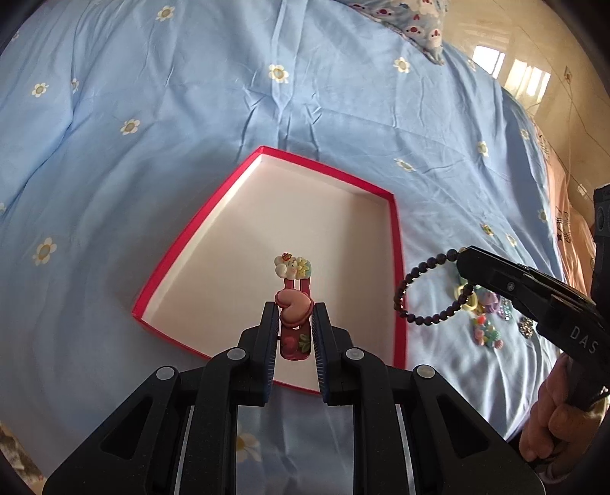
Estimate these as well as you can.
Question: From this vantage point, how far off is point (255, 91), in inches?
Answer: Its depth is about 15.2 in.

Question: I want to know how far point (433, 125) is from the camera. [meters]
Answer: Looks like 0.457 m.

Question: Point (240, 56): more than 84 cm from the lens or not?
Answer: no

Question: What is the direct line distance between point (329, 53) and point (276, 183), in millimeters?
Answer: About 367 mm apart.

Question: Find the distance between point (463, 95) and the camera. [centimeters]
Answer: Roughly 42.1 cm from the viewpoint.

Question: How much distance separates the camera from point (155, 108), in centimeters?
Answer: It's roughly 36.2 cm from the lens.

